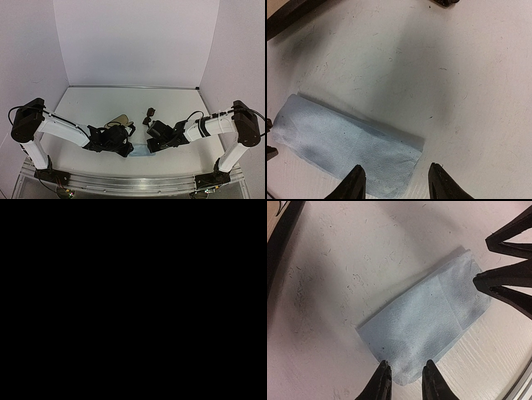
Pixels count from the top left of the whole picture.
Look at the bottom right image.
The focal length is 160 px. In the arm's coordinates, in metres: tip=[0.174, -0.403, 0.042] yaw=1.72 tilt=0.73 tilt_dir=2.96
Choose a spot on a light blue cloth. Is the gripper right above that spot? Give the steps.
Light blue cloth: at (427, 321)
Where the gripper would land: (396, 357)
Offset right in the picture ≈ 0.028 m
Offset up in the picture ≈ 0.032 m
Picture right, in the arm's axes = (cos(yaw), sin(yaw)) = (cos(1.72), sin(1.72)) = (-0.149, 0.989)
Picture up, in the arm's axes = (-sin(yaw), cos(yaw)) = (-0.989, -0.149)
Move = offset right × picture right + offset up × picture up = 0.028 × (-0.149, 0.989) + 0.032 × (-0.989, -0.149) = (-0.036, 0.023) m
Target = tip + move = (0.174, -0.403) + (-0.036, 0.023) = (0.138, -0.380) m
Length of the move = √((-0.036)² + 0.023²) = 0.043 m
Lined up (within 0.02 m)? 0.043 ≥ 0.02, so no
